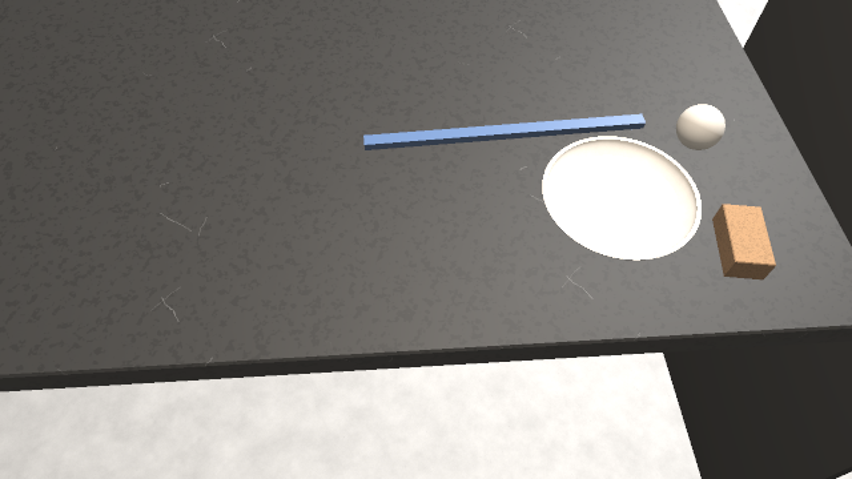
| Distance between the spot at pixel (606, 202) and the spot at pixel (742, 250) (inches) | 4.6 |
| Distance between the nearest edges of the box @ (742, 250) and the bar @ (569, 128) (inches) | 4.7 |
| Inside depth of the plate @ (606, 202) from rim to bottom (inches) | 0.4 |
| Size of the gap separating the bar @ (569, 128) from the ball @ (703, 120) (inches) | 1.1 |
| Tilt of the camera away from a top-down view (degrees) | 34 |
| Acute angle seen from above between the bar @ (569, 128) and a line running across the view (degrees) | 7 |
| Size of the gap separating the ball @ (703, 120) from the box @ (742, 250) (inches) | 2.8 |
